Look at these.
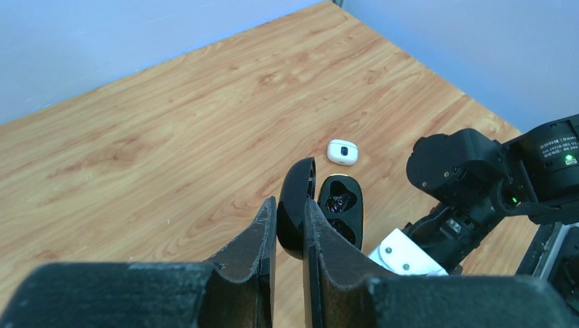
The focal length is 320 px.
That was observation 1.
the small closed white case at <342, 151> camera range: 54.0 cm.
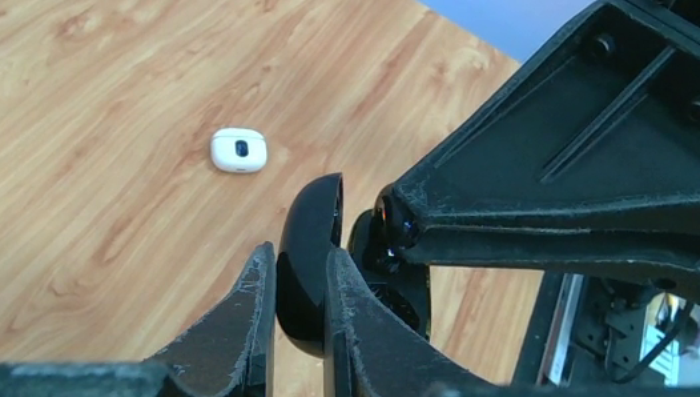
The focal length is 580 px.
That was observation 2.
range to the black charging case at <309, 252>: 14.0 cm.
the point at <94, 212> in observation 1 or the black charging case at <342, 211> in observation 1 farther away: The point at <94, 212> in observation 1.
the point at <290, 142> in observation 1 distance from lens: 55.9 cm.
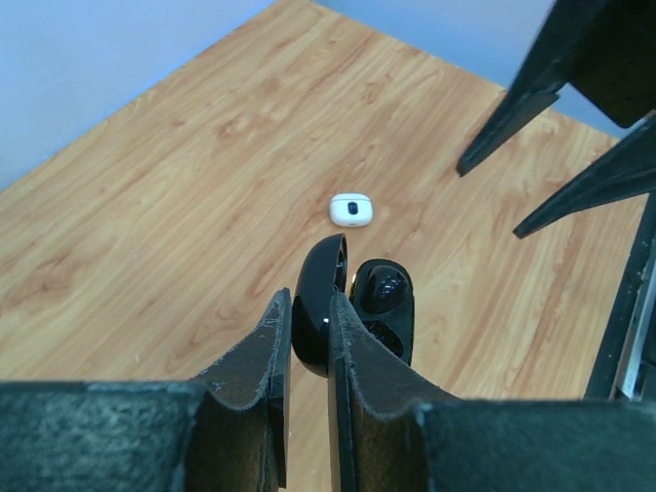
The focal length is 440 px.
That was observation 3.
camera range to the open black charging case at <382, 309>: 15.5 cm.
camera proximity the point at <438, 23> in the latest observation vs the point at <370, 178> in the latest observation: The point at <370, 178> in the latest observation.
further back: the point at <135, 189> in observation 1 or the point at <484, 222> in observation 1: The point at <135, 189> in observation 1.
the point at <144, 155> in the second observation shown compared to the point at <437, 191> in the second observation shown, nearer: The point at <437, 191> in the second observation shown.
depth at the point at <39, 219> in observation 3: 52.7 cm.
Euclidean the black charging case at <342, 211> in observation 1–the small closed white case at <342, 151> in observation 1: 39.1 cm.
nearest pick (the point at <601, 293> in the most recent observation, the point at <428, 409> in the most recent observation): The point at <428, 409> in the most recent observation.
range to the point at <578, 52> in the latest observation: 18.4 cm.
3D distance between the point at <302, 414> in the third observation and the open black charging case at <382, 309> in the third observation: 32.1 cm.
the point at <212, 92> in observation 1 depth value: 59.8 cm.
